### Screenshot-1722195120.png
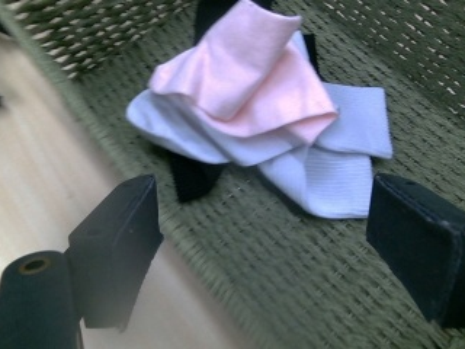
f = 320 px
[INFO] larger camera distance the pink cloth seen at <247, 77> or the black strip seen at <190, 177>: The black strip
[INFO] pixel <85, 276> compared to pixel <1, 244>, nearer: Pixel <85, 276>
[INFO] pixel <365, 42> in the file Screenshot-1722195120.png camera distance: 30.8cm
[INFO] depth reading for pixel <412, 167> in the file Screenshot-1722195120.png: 26.6cm
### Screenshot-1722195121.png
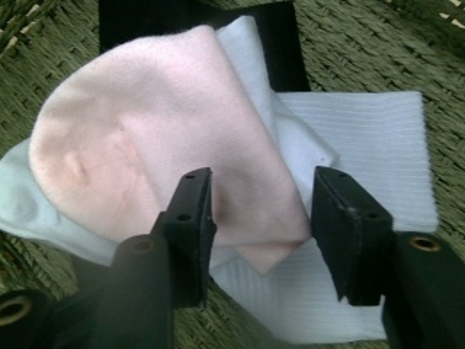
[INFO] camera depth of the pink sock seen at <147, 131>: 11.8cm
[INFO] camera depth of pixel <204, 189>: 8.6cm
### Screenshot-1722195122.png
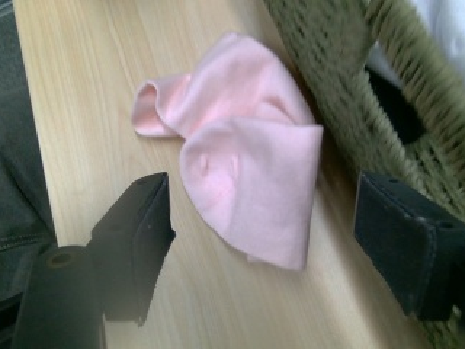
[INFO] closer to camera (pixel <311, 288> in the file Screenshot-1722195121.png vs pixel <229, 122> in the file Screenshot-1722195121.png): Pixel <229, 122> in the file Screenshot-1722195121.png
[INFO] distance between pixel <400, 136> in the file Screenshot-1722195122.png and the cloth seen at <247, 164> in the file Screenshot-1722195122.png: 9.5cm
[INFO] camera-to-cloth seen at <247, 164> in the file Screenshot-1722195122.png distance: 19.0cm
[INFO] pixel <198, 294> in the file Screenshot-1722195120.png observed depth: 24.8cm
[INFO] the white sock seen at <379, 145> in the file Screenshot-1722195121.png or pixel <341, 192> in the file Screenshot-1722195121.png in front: Pixel <341, 192> in the file Screenshot-1722195121.png
